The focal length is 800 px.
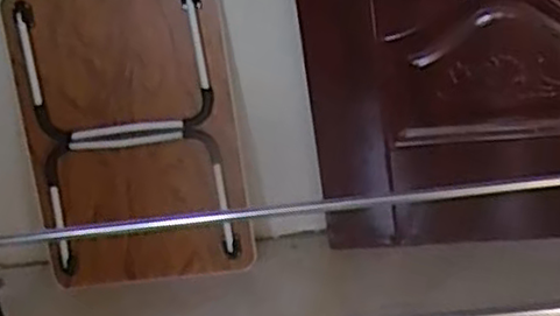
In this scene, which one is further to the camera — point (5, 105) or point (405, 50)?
point (5, 105)

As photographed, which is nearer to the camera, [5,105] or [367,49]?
[367,49]

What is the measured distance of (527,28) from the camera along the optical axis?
5.220 feet

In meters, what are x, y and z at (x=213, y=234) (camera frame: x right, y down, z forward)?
(-0.147, 0.171, 1.804)

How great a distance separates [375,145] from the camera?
177.7 centimetres

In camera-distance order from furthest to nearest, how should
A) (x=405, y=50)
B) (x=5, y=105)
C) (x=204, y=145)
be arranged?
(x=5, y=105) → (x=204, y=145) → (x=405, y=50)

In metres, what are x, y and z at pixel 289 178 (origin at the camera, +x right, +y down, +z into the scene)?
(0.021, 0.046, 1.759)

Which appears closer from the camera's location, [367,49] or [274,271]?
[367,49]

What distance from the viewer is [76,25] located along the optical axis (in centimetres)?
178.1

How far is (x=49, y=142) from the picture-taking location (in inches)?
71.44

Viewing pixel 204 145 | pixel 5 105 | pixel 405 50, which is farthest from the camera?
pixel 5 105

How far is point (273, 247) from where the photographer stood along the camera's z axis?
190.0cm

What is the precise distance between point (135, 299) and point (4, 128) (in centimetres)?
57.2

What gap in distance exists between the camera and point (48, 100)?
1.807m

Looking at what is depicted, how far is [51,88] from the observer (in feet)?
5.913

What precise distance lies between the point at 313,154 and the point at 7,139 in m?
0.805

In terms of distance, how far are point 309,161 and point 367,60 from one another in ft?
0.827

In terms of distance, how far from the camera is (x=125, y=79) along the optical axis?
1.782 meters

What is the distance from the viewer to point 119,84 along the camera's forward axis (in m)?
1.787

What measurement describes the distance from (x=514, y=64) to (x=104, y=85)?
880 millimetres

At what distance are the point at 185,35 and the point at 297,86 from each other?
264mm

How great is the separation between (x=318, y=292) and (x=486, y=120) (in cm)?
56.4

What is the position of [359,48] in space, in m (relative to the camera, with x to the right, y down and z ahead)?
(0.169, -0.233, 1.711)
